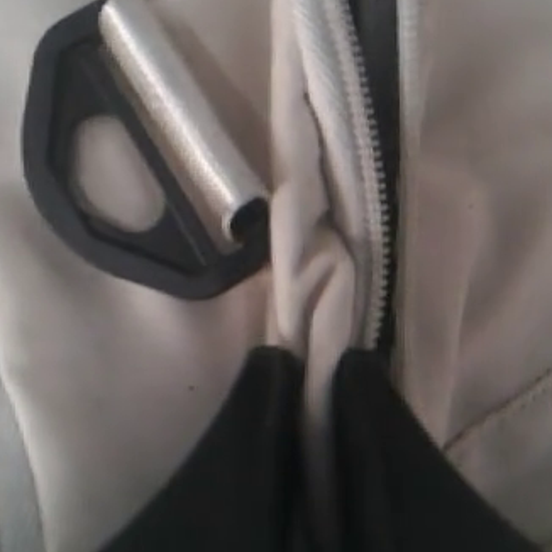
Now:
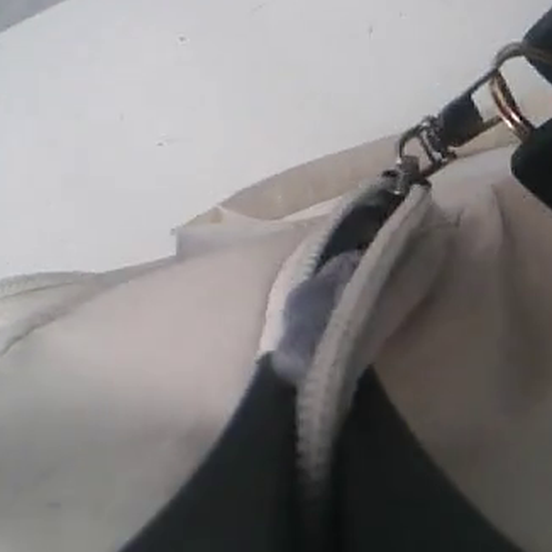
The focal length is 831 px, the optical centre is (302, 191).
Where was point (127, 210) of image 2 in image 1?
out of view
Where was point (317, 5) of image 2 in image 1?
out of view
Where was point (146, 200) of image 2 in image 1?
out of view
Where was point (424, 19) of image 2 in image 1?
out of view
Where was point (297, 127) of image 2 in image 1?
out of view
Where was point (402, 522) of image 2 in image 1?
on the gripper
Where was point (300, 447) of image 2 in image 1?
on the gripper
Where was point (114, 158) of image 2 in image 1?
out of view
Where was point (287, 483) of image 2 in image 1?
on the gripper
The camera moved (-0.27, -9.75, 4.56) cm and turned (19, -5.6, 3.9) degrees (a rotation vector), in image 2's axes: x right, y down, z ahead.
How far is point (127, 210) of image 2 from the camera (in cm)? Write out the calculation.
In image 1: out of view, so can't triangulate
Estimated depth ≈ 38.4 cm
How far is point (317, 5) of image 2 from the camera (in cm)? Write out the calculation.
In image 1: out of view, so can't triangulate
Estimated depth ≈ 45.4 cm
